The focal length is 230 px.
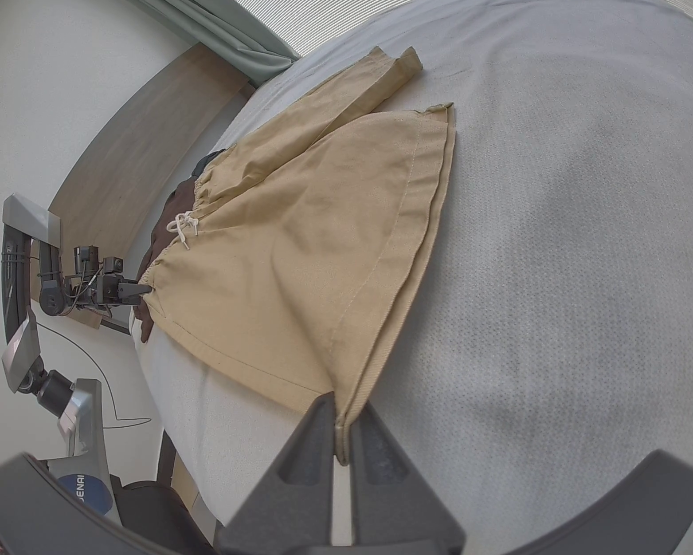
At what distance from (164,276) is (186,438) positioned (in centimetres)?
22.2

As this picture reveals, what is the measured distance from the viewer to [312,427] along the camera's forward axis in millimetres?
69

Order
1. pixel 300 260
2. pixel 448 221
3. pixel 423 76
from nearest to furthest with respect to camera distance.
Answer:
pixel 448 221
pixel 300 260
pixel 423 76

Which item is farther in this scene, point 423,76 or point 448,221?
point 423,76

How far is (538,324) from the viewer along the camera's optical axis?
7.8 centimetres

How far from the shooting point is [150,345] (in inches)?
14.79

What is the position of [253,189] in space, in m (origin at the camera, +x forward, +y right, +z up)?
(0.250, -0.109, 0.104)

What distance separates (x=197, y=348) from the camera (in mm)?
184

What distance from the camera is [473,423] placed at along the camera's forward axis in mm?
78

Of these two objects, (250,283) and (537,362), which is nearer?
(537,362)

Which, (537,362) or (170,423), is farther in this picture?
(170,423)

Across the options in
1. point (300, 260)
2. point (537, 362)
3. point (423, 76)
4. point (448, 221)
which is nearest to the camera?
point (537, 362)

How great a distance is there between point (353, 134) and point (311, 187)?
5.4 centimetres

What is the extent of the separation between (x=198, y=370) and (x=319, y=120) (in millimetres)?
333

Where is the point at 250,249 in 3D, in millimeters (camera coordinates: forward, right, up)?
(220, -96, 28)

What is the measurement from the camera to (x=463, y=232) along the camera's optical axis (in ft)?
0.373

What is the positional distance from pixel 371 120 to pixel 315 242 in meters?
0.107

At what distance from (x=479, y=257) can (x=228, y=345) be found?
0.615ft

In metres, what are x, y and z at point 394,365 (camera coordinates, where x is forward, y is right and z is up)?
(0.108, 0.024, -0.043)

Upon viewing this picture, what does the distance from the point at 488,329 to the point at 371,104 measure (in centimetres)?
23.1

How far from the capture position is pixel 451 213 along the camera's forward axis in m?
0.120

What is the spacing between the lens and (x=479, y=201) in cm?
11.4

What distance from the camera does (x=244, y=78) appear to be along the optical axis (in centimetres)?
100.3
